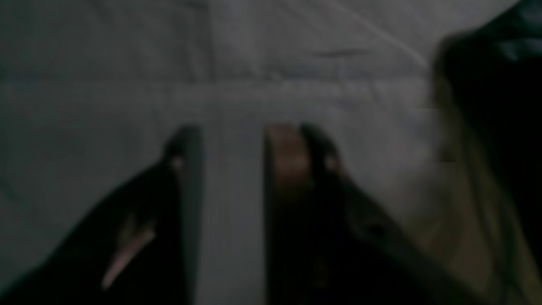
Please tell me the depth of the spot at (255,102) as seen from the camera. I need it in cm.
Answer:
The spot at (255,102) sits about 23.6 cm away.
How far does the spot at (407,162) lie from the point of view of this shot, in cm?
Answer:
Approximately 26.2 cm.
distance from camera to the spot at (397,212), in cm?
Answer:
Close to 25.2 cm.
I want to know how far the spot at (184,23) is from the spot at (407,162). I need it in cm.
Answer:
That's roughly 14.2 cm.
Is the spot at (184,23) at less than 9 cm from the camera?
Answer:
No.
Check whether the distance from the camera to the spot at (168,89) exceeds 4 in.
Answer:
Yes.
